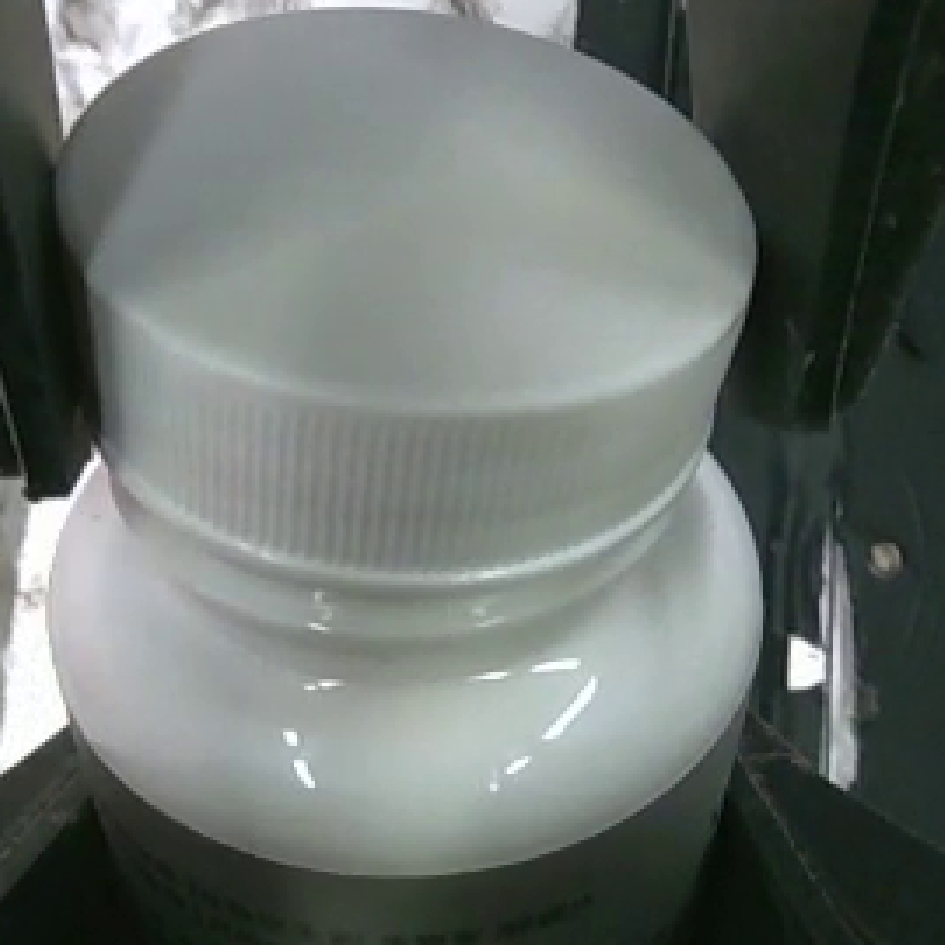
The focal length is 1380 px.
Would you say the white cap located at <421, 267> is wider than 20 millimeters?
yep

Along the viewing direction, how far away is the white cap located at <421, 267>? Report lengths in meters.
Looks like 0.07 meters.

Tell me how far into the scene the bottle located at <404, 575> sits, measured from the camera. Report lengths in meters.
0.07 meters from the camera.

